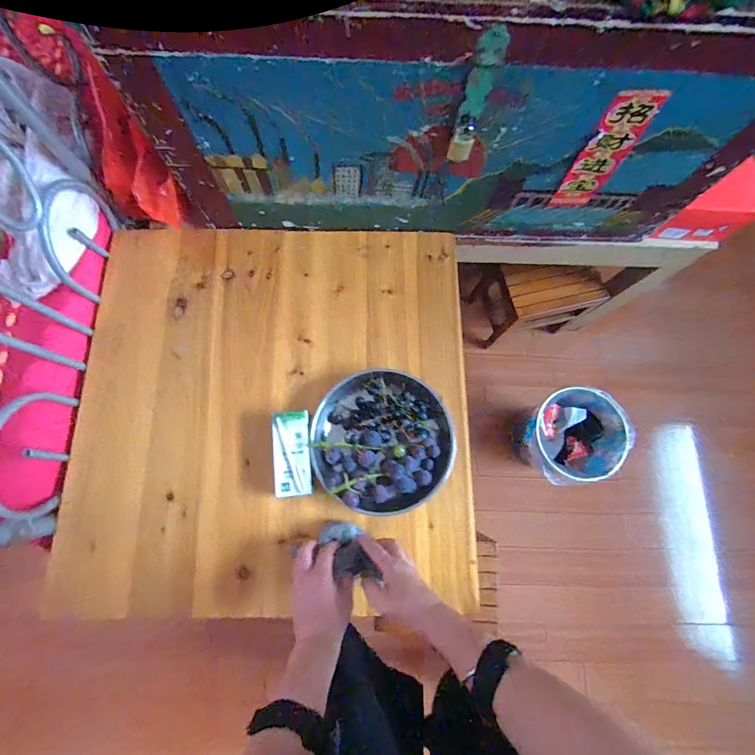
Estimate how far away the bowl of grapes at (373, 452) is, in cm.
59.1
